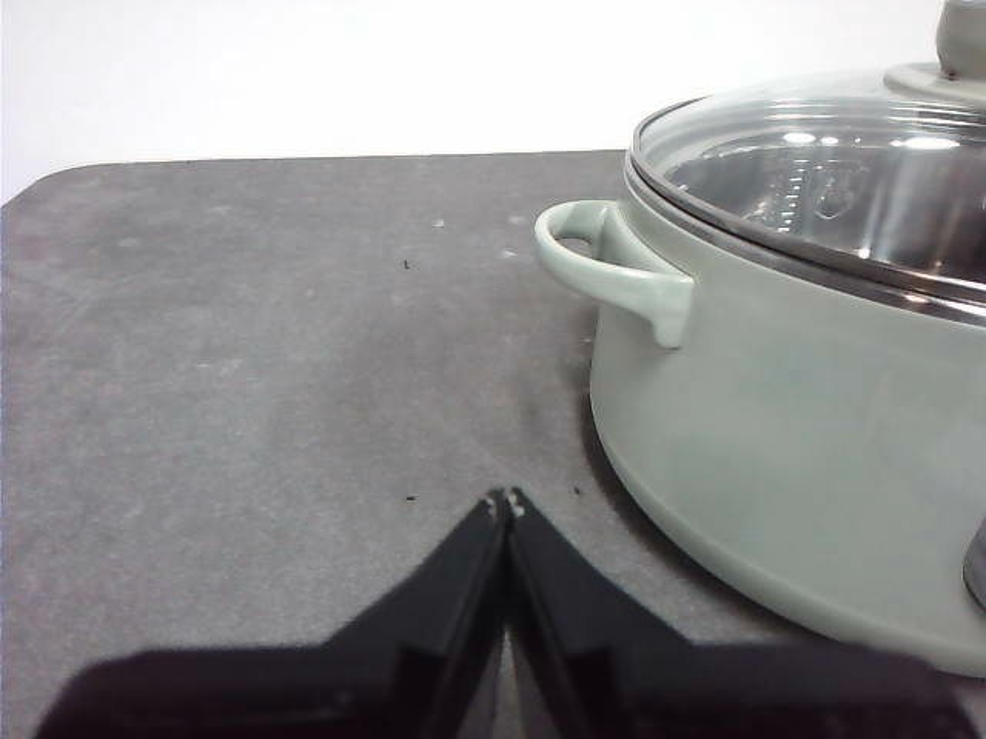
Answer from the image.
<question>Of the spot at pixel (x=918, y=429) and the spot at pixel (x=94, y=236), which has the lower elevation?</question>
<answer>The spot at pixel (x=94, y=236).</answer>
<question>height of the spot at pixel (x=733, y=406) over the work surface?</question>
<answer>0.089 meters.</answer>
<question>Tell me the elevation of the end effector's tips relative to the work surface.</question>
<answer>0.119 meters.</answer>
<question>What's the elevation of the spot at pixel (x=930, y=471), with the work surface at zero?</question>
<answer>0.092 meters.</answer>
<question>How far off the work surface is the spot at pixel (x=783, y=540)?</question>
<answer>0.050 meters.</answer>
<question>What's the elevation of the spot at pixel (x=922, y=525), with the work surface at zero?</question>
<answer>0.074 meters.</answer>
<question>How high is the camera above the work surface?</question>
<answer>0.215 meters.</answer>
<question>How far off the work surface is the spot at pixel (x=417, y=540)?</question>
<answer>0.000 meters.</answer>
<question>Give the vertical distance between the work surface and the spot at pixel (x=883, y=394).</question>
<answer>0.110 meters.</answer>
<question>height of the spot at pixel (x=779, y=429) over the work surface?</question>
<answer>0.089 meters.</answer>
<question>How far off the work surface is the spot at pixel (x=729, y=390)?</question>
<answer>0.093 meters.</answer>
